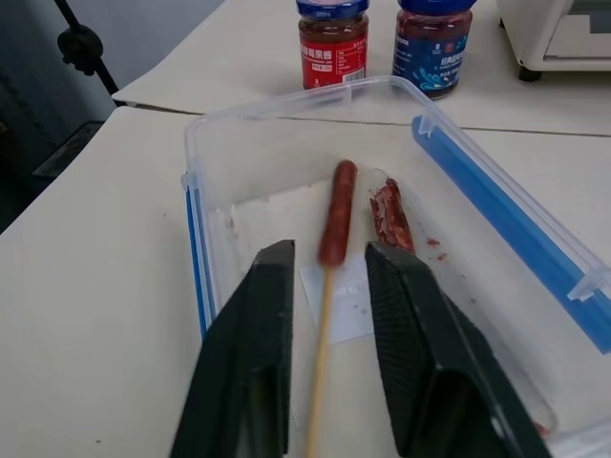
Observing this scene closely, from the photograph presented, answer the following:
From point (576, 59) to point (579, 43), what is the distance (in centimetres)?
1.5

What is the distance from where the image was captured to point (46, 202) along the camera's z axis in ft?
0.900

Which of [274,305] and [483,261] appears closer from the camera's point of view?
[274,305]

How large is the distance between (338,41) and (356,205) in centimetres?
15.1

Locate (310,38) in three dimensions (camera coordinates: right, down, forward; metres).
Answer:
(0.007, -0.158, 0.310)

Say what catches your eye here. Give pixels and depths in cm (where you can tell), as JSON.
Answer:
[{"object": "skewered sausage", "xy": [337, 223], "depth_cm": 21.5}, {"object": "thin pale wooden skewer", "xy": [319, 367], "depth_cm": 16.8}, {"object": "clear plastic container", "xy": [250, 113]}]

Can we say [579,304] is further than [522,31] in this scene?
No

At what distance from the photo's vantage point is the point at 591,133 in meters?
0.257

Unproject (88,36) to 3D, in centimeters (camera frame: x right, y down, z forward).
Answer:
(-41.4, -37.5, 72.6)

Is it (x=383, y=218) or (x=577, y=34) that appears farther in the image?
(x=577, y=34)

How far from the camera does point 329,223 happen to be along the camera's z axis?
0.715ft

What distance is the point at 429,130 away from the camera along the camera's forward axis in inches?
8.50

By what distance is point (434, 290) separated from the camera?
0.070 m

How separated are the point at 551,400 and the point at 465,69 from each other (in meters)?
0.288

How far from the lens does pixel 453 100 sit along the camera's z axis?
0.303m

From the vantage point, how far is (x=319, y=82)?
0.328 m

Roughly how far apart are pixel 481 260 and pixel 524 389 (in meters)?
0.068

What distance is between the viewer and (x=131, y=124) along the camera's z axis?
33.4 centimetres
